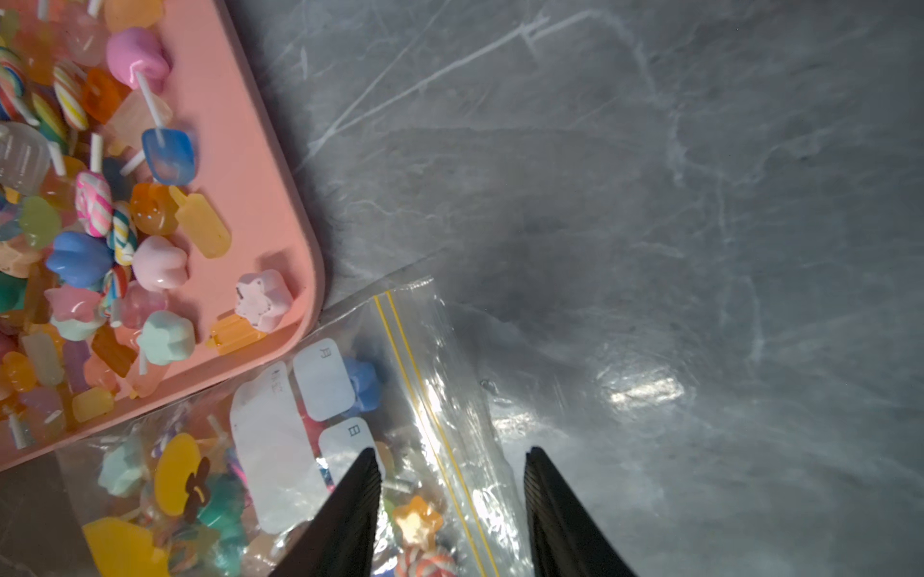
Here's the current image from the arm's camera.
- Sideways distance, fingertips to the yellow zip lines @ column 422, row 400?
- That's 1.3 centimeters left.
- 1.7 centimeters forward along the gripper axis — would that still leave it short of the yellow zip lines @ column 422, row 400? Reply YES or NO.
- YES
